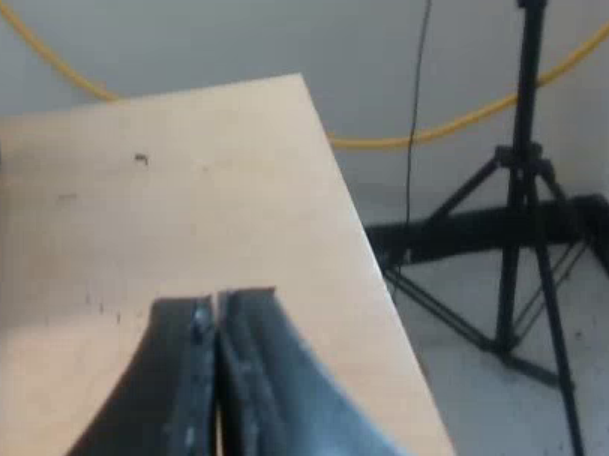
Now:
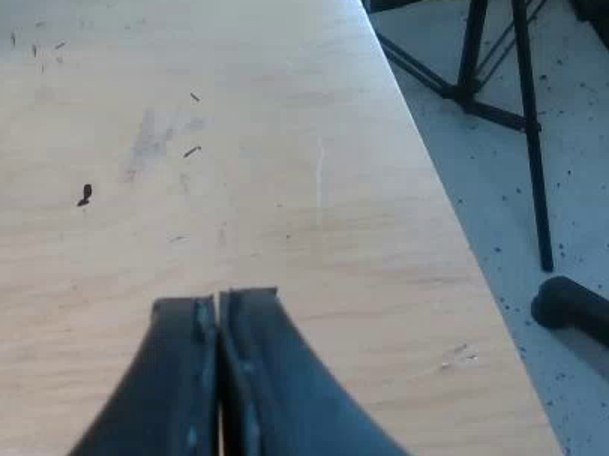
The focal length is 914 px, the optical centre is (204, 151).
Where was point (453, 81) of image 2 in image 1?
[491, 335]
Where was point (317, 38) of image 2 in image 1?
[350, 317]
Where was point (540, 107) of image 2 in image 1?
[575, 364]
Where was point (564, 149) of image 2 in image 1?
[602, 407]
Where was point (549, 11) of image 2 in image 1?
[581, 270]
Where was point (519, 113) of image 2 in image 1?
[553, 370]
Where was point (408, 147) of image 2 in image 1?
[425, 417]
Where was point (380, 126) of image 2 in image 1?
[401, 397]
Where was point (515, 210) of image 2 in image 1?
out of view
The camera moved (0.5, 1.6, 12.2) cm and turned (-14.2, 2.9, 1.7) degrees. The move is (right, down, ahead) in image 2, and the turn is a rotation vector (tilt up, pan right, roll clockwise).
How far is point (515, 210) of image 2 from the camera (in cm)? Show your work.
In image 1: out of view, so can't triangulate
Depth by eye ≈ 131.6 cm
